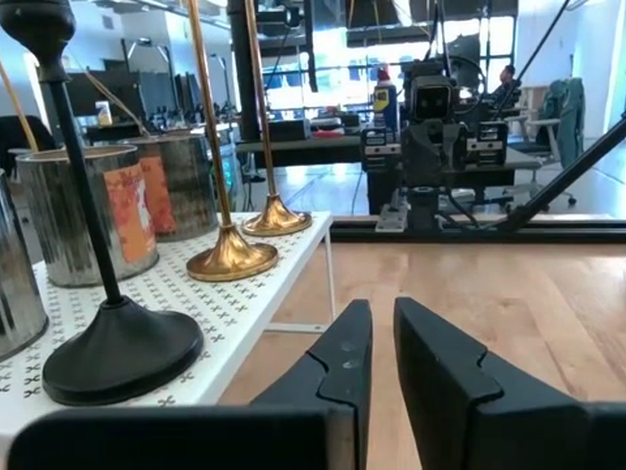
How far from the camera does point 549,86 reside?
146.28 inches

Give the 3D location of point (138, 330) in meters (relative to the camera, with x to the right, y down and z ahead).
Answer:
(-0.078, 0.043, 0.193)

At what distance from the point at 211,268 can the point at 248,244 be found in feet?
0.103

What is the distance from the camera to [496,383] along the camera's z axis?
61 mm

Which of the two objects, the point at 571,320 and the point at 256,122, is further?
the point at 256,122

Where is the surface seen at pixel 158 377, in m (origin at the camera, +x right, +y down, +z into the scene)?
(-0.064, 0.060, 0.179)

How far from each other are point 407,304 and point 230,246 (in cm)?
21.6

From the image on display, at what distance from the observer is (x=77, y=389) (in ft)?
0.568

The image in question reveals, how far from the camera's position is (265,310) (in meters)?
0.243

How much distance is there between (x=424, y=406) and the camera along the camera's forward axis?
78mm

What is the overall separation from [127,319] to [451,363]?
167 millimetres

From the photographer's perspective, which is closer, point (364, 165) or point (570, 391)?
point (570, 391)

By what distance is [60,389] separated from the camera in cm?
17.6

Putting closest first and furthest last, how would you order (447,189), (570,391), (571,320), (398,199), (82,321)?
1. (82,321)
2. (570,391)
3. (571,320)
4. (447,189)
5. (398,199)

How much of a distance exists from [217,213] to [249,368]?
0.510 ft

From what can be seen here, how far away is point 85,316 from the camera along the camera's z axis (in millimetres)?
254

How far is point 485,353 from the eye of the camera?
7.2 centimetres
